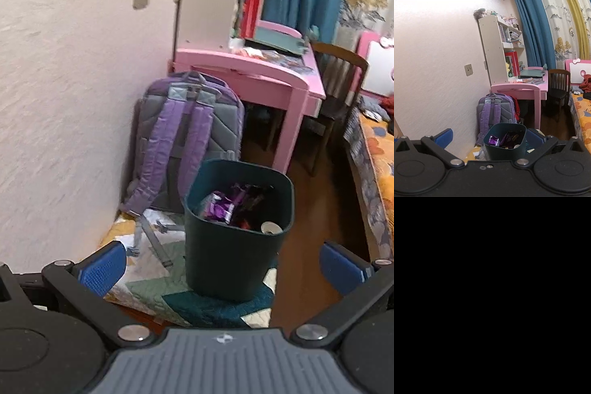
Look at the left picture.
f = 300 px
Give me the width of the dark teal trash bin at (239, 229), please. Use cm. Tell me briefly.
Something like 19.5 cm.

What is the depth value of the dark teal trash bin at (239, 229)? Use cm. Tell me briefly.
54.3 cm from the camera.

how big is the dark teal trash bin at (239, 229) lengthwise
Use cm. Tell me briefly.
Looks like 34.4 cm.

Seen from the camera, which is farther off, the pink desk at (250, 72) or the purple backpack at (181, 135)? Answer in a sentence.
The pink desk is the farther one.

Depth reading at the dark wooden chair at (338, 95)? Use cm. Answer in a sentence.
It's roughly 193.3 cm from the lens.

